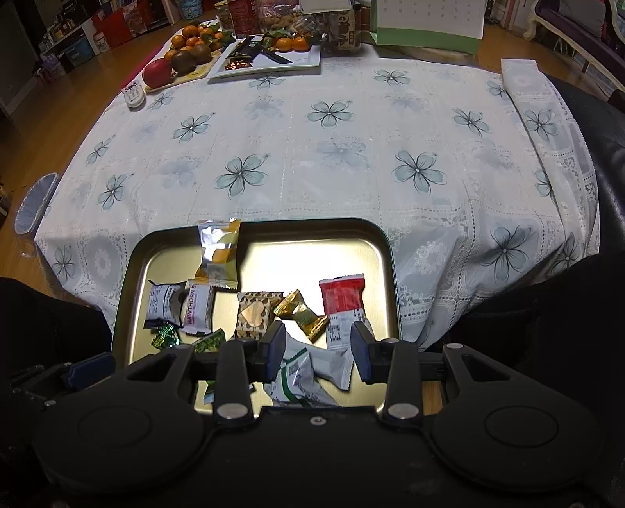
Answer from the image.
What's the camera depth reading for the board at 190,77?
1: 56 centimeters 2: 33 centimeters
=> 1: 56 centimeters
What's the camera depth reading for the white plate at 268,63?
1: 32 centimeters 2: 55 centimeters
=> 2: 55 centimeters
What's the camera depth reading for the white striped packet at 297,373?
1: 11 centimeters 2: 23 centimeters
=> 2: 23 centimeters
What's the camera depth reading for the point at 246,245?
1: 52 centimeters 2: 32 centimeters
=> 2: 32 centimeters
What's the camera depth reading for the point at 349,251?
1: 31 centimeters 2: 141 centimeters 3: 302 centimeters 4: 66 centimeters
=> 1: 31 centimeters
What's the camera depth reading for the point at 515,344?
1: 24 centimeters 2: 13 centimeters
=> 1: 24 centimeters
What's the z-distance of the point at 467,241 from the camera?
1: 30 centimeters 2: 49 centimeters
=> 1: 30 centimeters
